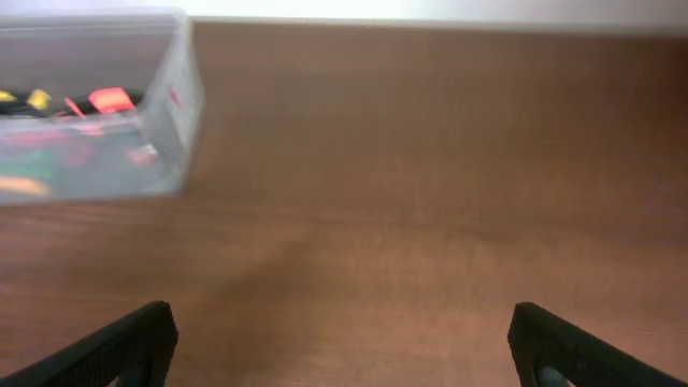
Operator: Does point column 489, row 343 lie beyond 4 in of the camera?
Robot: yes
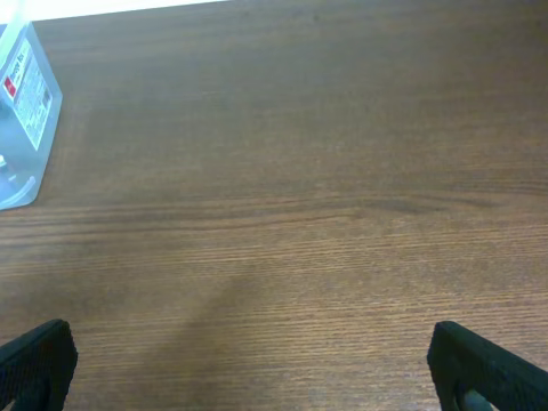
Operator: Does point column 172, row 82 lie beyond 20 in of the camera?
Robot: no
